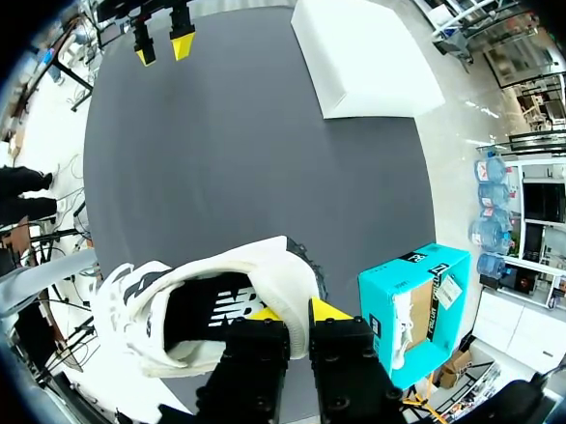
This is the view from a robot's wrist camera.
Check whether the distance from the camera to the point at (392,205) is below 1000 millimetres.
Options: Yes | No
Yes
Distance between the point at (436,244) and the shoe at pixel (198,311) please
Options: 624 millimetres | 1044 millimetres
624 millimetres
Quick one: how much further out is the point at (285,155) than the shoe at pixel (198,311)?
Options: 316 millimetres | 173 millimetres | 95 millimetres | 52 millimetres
316 millimetres
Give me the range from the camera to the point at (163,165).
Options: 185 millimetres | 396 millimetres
396 millimetres
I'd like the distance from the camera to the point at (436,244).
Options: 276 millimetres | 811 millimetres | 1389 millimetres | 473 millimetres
473 millimetres
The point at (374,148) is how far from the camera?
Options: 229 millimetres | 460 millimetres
460 millimetres
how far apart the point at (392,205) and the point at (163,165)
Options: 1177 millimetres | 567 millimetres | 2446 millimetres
567 millimetres
